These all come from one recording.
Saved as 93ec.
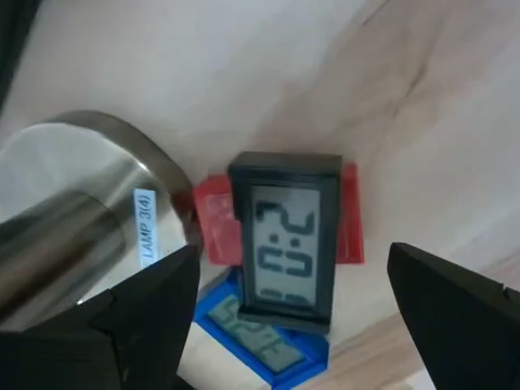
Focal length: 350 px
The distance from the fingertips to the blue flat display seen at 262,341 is 3.0 in.
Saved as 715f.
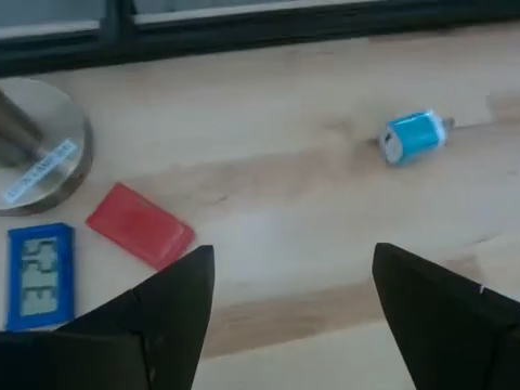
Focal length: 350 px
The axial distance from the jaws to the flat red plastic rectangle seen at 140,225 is 4.6 in.
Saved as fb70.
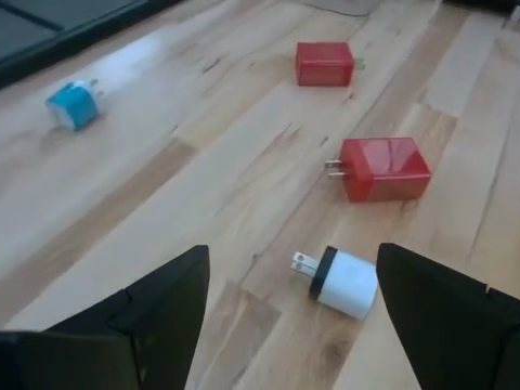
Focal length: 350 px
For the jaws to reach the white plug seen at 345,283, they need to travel 1.3 in to the right, 2.3 in down and 2.9 in forward.
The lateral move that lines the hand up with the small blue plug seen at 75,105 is 7.0 in to the left.
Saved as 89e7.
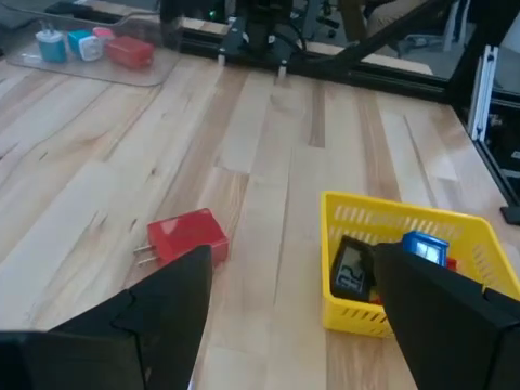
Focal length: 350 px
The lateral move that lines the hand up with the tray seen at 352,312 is 1.9 in to the right.
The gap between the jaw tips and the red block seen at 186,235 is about 7.8 in.
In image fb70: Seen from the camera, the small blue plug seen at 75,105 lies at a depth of 12.0 in.
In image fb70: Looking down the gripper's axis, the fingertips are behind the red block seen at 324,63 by 11.2 in.
